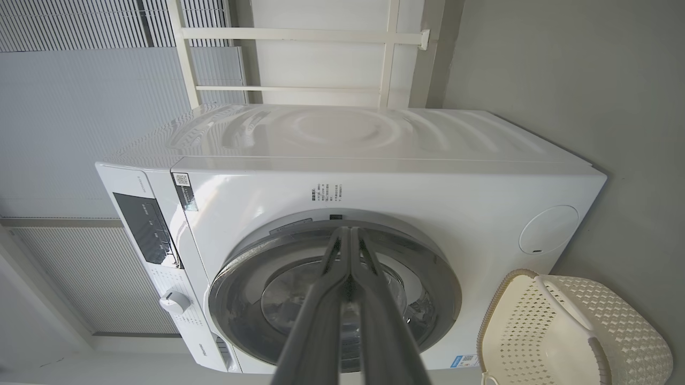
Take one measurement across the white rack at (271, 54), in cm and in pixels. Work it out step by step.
Real span ≈ 72.8 cm
Opposite edges: (178, 54), (393, 54)
Apparent span = 393 - 178 = 215 px
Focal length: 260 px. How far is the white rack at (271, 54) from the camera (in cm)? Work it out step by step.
Distance = focal length × real span / apparent span = 260 × 72.8 / 215 = 88.0 cm
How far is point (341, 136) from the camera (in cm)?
47.1
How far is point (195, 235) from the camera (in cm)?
41.5
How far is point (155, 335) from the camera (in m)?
1.651
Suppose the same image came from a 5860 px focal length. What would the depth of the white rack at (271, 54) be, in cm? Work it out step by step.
Distance = focal length × real span / apparent span = 5860 × 72.8 / 215 = 1984.2 cm
